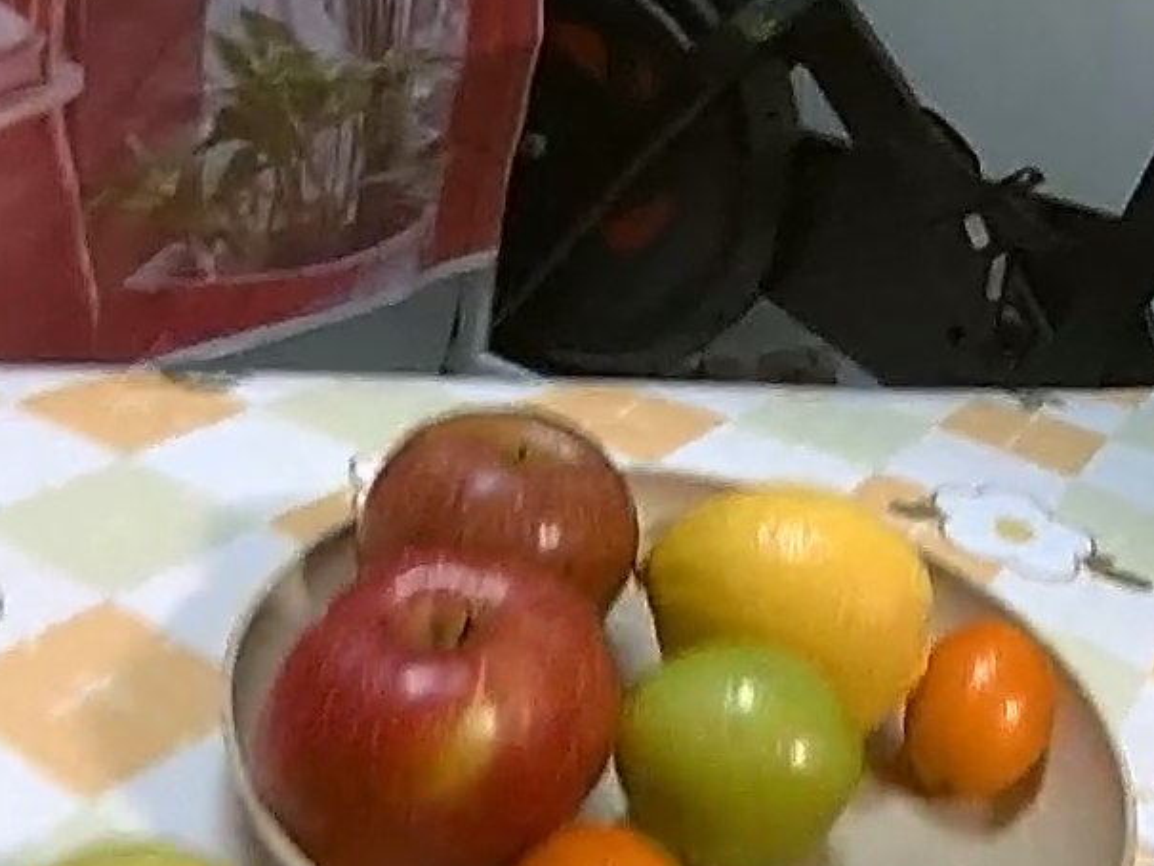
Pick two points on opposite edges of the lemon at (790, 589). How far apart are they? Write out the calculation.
Physical size ≈ 6.2 cm
Endpoints: (658, 538), (926, 642)
Size in pixels = √((926 − 658)² + (642 − 538)²) = 287 px
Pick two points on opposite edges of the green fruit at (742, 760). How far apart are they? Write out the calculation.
Physical size ≈ 4.5 cm
Endpoints: (644, 677), (826, 831)
Size in pixels = √((826 − 644)² + (831 − 677)²) = 238 px
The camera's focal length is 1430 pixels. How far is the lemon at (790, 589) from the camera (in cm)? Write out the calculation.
Distance from the camera = focal length × physical size / size in pixels = 1430 × 6.2 / 287 = 30.9 cm
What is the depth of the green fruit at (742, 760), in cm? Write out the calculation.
Distance from the camera = focal length × physical size / size in pixels = 1430 × 4.5 / 238 = 27.0 cm
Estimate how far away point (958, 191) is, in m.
0.979
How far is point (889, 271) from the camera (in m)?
1.217
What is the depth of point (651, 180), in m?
1.324
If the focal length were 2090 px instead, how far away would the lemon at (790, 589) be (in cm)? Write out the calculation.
Distance from the camera = focal length × physical size / size in pixels = 2090 × 6.2 / 287 = 45.1 cm
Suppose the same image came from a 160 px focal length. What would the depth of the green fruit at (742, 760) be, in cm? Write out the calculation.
Distance from the camera = focal length × physical size / size in pixels = 160 × 4.5 / 238 = 3.0 cm
